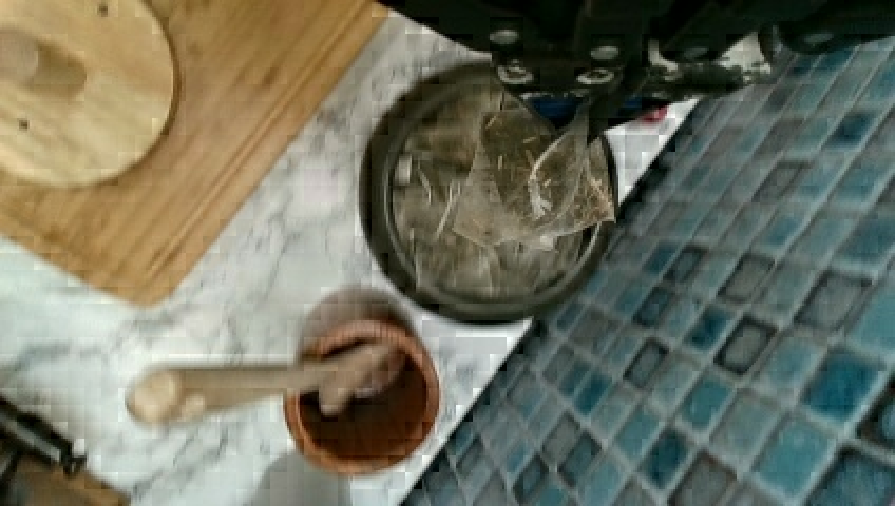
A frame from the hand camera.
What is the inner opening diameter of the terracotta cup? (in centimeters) 8 centimeters
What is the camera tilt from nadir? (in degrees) 11°
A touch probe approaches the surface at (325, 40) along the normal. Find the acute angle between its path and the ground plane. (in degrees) 88°
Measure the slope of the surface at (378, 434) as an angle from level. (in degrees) 90°
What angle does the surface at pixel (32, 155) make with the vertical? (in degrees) 88°
